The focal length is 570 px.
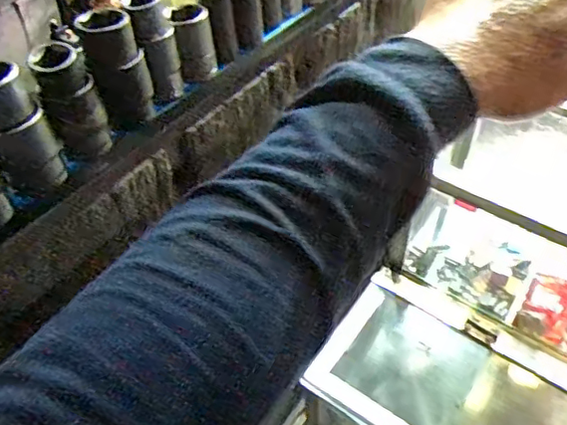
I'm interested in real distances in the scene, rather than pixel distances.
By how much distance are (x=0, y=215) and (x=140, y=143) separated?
8.4cm

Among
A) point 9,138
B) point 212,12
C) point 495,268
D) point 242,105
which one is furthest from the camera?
point 495,268

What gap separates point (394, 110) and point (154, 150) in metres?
0.146

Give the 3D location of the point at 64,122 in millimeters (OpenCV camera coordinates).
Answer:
(-104, -43, 273)

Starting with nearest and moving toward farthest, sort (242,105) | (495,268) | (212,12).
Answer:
(212,12)
(242,105)
(495,268)

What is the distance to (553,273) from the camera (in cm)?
44.4

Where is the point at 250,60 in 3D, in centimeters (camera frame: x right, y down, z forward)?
(-2.1, -9.9, 37.3)

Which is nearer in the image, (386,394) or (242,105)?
(242,105)

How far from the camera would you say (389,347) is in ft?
1.505

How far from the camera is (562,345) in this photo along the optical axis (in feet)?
1.337

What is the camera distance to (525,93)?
274mm

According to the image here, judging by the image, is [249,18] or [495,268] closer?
[249,18]

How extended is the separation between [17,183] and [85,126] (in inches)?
1.67

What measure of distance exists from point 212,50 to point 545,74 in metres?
0.184

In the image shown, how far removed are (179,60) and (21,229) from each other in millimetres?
126

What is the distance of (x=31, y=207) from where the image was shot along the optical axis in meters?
0.279

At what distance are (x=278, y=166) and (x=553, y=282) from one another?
0.296m

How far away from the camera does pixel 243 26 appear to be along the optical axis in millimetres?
355

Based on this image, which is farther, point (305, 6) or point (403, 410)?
point (403, 410)

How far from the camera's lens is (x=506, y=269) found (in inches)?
17.49

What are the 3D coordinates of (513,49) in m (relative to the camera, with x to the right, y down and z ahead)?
(0.108, -0.076, 0.265)

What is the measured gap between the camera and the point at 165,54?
1.029 feet

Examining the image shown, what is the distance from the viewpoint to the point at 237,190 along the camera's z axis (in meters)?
0.241
